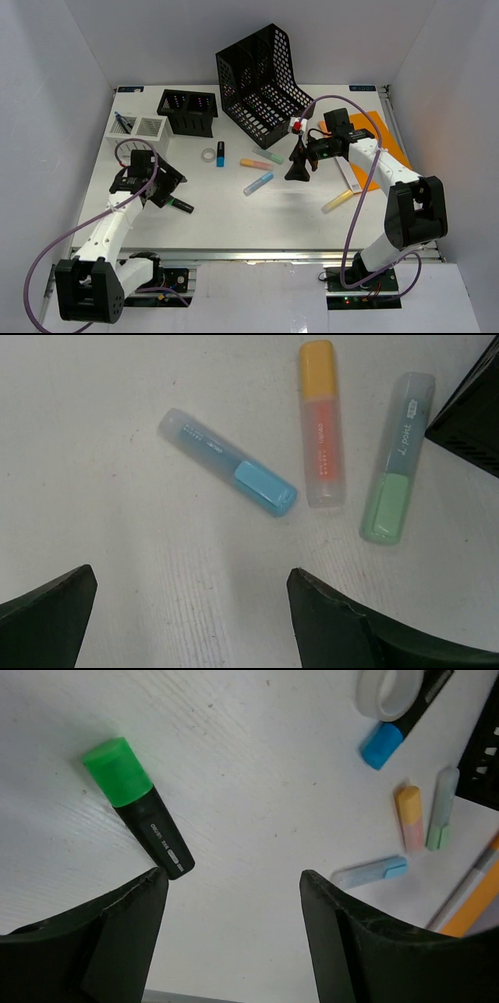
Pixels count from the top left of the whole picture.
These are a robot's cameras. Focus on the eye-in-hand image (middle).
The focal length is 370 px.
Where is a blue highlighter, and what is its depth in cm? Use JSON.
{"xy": [228, 474], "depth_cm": 27.0}
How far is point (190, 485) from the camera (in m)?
0.28
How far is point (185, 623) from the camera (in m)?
0.27
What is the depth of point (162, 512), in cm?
28.8
